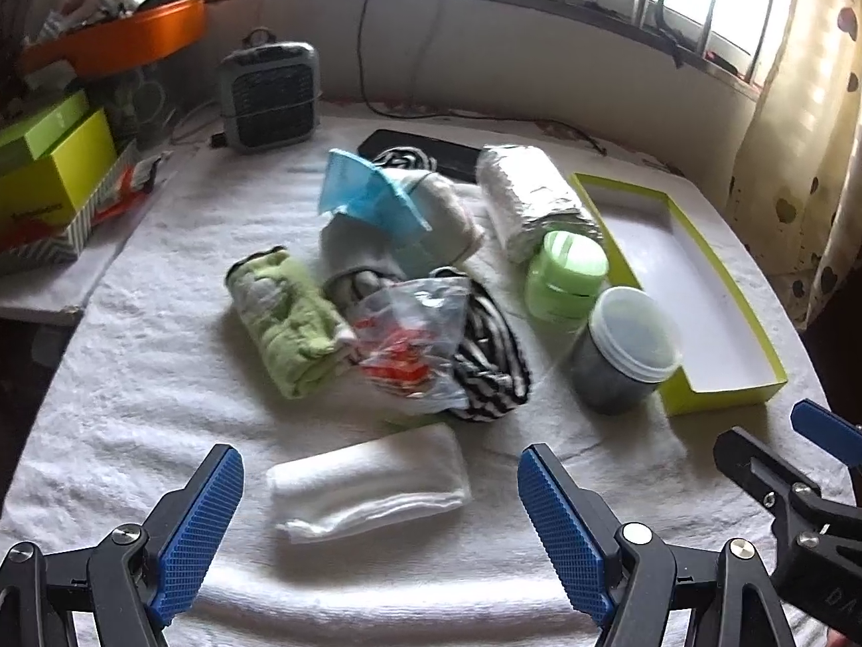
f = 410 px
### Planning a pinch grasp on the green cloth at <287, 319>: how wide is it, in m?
I'd put it at 0.06 m.

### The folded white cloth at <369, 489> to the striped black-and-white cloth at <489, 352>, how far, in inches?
Estimated: 4 in.

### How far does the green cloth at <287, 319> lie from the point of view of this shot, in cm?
Approximately 25 cm.

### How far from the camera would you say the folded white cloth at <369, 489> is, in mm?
I'd say 195 mm.

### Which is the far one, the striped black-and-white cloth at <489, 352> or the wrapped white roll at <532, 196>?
The wrapped white roll, it's more distant.

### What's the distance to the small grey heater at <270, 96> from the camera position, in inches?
It's about 15 in away.

